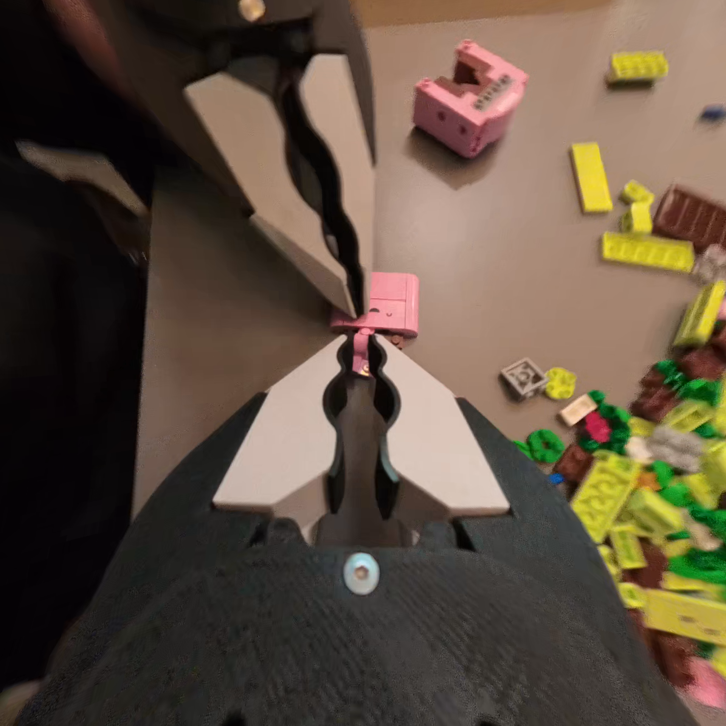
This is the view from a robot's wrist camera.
Distance of the point at (428, 147) from the lens? (in mm) Format: JSON
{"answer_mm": 197}
Does the gap between the lens and the point at (653, 10) exceed 130 millimetres? Format: JSON
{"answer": true}
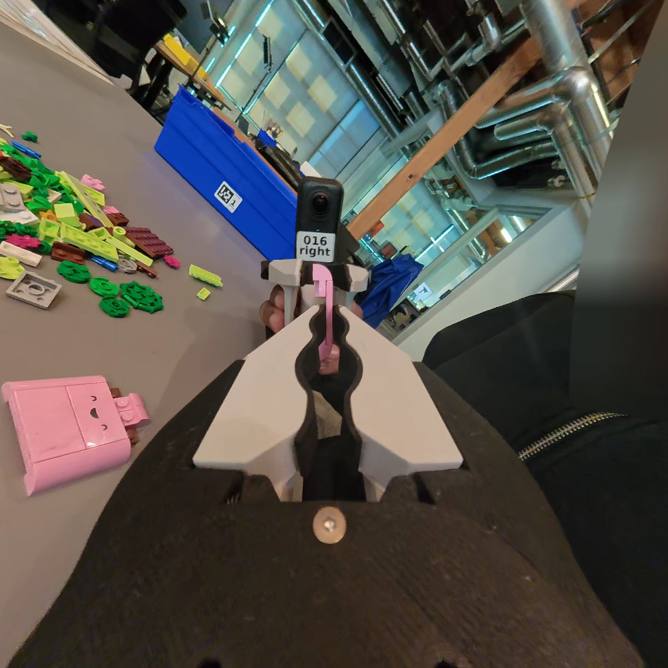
Distance of the point at (466, 665) from the lens? (in mm) Format: JSON
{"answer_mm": 37}
Does the gap between the lens and the point at (2, 651) exceed 40 millimetres? Format: JSON
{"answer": true}
